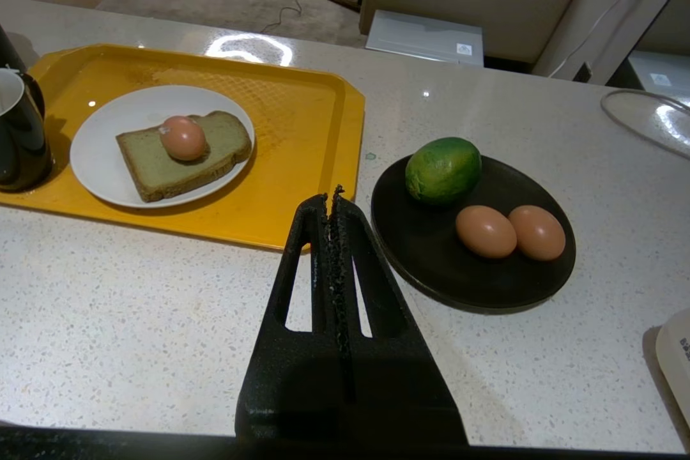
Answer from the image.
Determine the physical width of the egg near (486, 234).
My estimate is 5.7 cm.
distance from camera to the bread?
The camera is 42.0 cm from the bread.
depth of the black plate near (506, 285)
It's 37.7 cm away.
